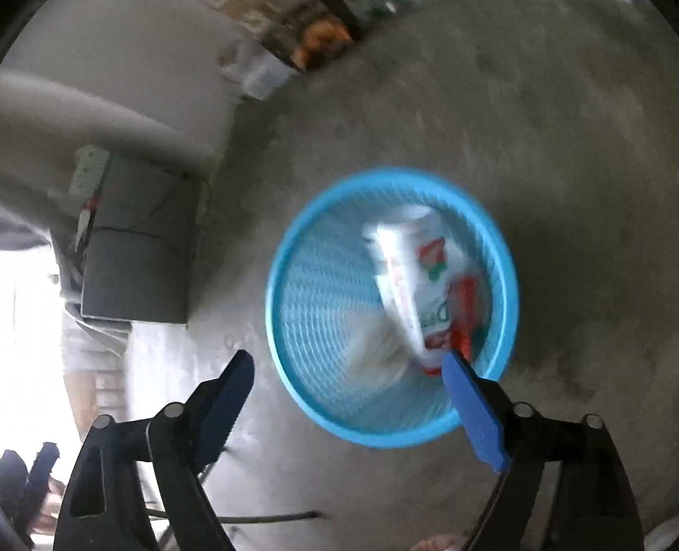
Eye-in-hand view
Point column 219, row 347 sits 79 centimetres from the camera.
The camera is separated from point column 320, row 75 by 76 centimetres.
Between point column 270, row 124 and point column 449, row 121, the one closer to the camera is point column 449, row 121.
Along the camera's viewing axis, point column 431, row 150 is 50 centimetres out.
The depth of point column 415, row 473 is 42 centimetres.
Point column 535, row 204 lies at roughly 38 centimetres from the camera.
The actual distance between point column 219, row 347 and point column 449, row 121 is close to 88 centimetres.
